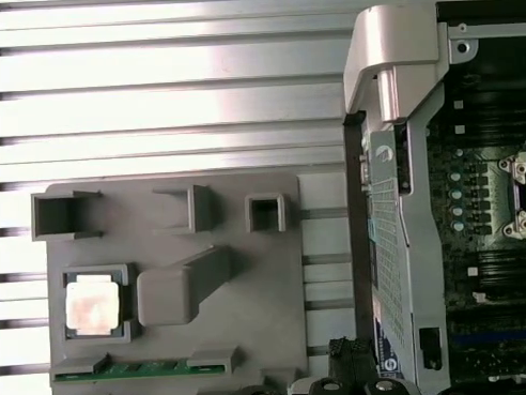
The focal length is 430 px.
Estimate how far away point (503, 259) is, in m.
0.353
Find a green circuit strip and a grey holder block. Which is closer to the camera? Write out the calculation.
Green circuit strip: pixel (166, 367), depth ≈ 34.5 cm
Grey holder block: pixel (172, 291), depth ≈ 22.6 cm
Comparison: 22.6 < 34.5
Closer: grey holder block
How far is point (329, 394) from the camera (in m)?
0.105
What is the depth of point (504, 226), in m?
0.354
